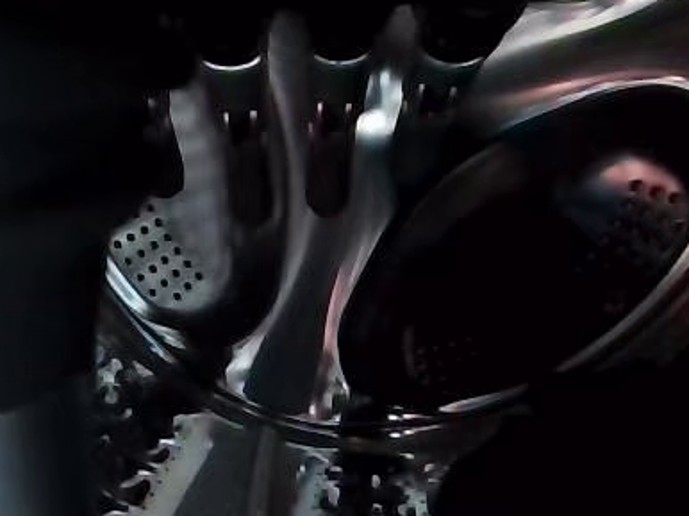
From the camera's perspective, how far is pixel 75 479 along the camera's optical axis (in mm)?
80

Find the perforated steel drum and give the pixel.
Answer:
[605, 233]

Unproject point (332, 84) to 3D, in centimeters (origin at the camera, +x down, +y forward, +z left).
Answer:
(-3.8, 13.2, 0.3)

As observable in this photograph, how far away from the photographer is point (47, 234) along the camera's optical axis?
0.06 m

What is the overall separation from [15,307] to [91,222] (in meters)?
0.01

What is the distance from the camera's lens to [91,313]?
7.3cm

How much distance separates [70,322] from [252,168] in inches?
4.13

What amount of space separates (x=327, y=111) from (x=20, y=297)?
3.74 inches

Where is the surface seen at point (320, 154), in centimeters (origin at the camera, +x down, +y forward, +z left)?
(-2.7, 15.6, 0.7)

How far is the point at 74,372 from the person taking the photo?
7.3cm

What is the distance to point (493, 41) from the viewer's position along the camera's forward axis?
4.81 inches

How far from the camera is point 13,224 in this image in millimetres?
56

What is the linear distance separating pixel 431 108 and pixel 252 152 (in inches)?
1.87

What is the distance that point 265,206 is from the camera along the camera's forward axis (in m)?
0.21

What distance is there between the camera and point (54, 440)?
0.07 meters
